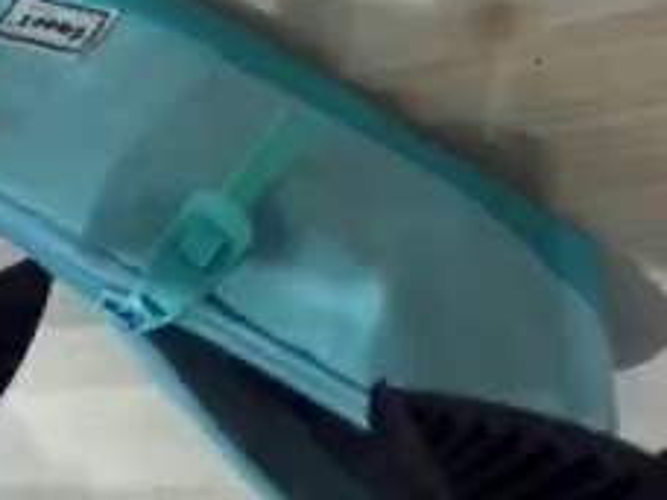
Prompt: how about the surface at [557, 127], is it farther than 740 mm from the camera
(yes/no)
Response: no

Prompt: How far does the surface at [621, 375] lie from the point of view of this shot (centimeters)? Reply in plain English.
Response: Measured from the camera, the surface at [621, 375] is 32.2 cm away.

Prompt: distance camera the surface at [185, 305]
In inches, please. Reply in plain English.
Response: From the viewpoint of this photo, the surface at [185, 305] is 9.9 in away.

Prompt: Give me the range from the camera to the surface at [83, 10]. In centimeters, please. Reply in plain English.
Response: From the lens, the surface at [83, 10] is about 30.1 cm away.

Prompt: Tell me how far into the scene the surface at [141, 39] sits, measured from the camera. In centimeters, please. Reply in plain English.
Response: In camera coordinates, the surface at [141, 39] has a depth of 29.7 cm.

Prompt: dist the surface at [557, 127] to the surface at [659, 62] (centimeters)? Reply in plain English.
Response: The 3D distance between the surface at [557, 127] and the surface at [659, 62] comes to 2.9 cm.

